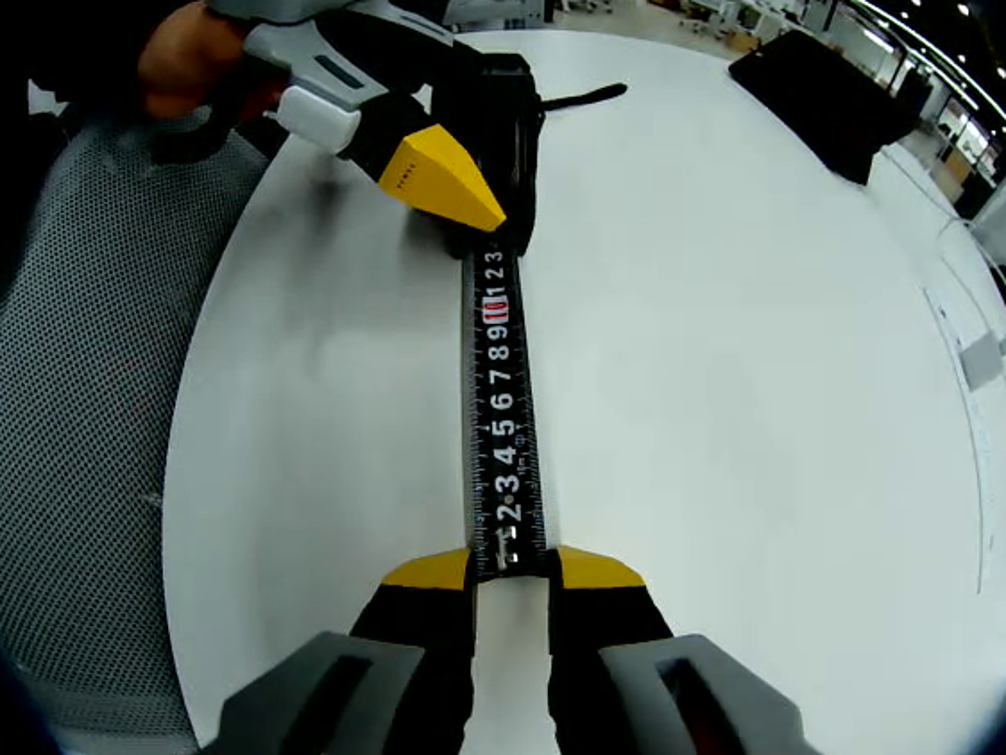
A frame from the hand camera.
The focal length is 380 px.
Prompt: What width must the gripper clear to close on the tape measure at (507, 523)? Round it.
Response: 2 centimeters

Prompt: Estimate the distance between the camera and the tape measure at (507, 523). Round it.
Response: 11 centimeters

